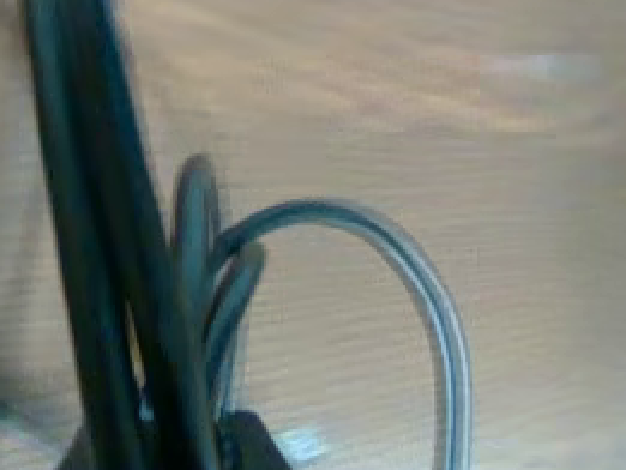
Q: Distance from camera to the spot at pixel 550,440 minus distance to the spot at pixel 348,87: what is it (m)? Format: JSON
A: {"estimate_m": 0.131}
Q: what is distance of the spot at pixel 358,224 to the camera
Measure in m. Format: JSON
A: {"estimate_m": 0.335}
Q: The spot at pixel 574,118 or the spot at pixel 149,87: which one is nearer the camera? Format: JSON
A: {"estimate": "spot at pixel 149,87"}
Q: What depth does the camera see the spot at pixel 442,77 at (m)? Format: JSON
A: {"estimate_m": 0.394}
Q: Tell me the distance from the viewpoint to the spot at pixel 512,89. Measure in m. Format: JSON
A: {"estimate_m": 0.454}
